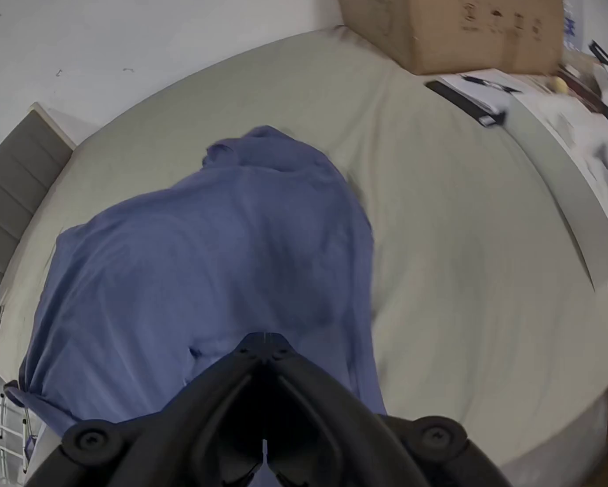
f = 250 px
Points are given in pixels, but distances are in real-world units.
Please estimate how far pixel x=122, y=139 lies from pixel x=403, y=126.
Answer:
Straight line: 81.0 cm.
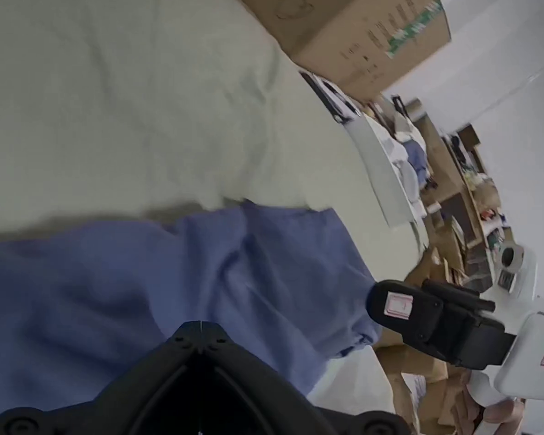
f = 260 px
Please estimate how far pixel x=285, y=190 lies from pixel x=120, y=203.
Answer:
Straight line: 19.5 cm.
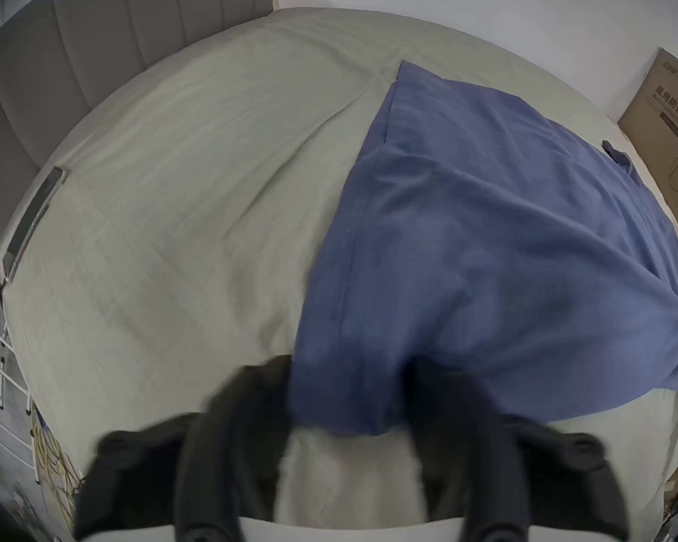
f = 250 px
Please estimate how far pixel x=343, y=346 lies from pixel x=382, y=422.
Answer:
Straight line: 4.7 cm.
